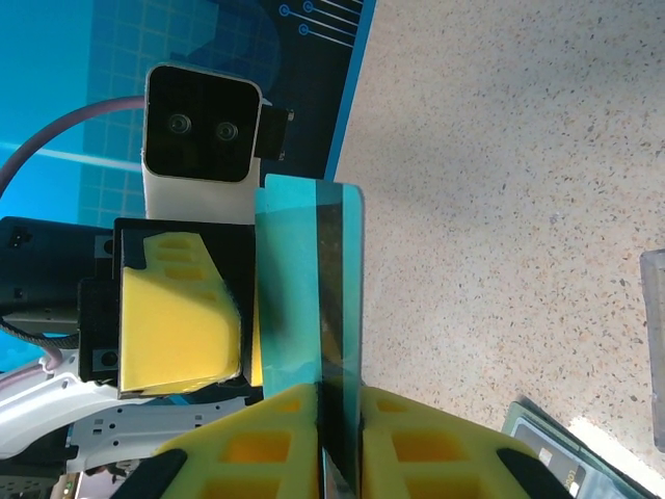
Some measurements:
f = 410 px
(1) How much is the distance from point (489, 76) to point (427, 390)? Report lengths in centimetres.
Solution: 33.3
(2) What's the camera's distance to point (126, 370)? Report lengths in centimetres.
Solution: 10.4
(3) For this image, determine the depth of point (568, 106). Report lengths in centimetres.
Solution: 32.3
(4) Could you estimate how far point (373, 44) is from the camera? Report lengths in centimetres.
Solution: 65.0
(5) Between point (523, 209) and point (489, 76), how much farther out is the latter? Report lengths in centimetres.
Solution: 5.4
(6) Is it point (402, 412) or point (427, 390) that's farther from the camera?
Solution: point (427, 390)
